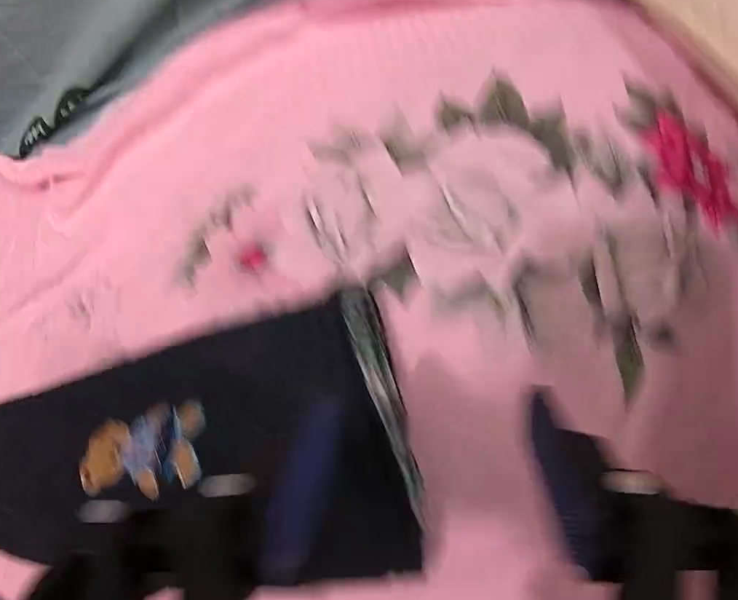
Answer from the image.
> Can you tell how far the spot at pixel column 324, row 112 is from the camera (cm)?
26.0 cm
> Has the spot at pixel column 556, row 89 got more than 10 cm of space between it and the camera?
yes
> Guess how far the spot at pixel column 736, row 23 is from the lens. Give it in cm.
16.3 cm
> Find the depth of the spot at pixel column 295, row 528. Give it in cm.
7.5 cm
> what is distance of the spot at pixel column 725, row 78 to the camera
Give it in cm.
18.6 cm
